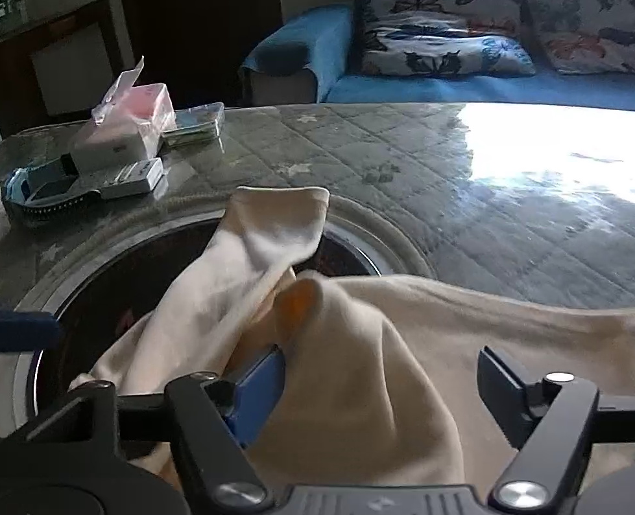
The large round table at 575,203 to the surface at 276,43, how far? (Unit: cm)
~119.8cm

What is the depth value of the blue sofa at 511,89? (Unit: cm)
Around 135.4cm.

